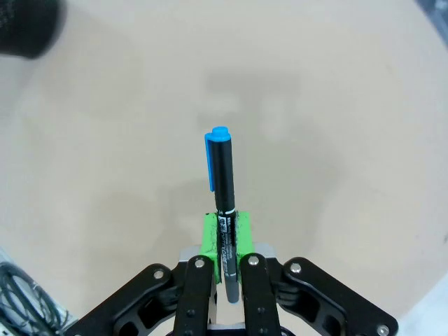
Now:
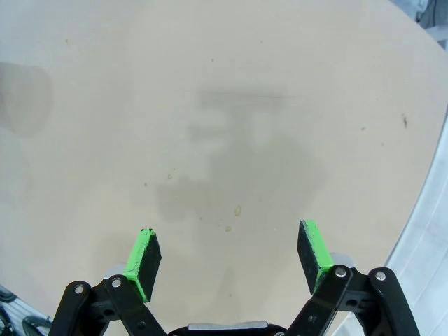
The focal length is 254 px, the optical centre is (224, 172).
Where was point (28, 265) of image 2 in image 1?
[41, 243]
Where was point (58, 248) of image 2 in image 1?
[88, 243]
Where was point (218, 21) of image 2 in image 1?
[359, 92]
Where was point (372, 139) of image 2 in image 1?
[418, 244]
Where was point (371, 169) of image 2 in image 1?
[405, 266]
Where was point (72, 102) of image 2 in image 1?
[169, 104]
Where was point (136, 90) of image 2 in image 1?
[252, 127]
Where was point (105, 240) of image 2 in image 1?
[149, 257]
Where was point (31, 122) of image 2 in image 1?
[104, 102]
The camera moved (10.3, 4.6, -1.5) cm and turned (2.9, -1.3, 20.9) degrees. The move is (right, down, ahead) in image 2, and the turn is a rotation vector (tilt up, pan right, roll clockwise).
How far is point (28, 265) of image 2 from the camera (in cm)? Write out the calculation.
Match in image 1: (41, 243)
Lens distortion: too large to triangulate
Depth by eye: about 26.7 cm
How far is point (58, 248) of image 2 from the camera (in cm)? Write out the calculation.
Match in image 1: (88, 243)
Lens distortion: too large to triangulate
Depth by eye: about 26.4 cm
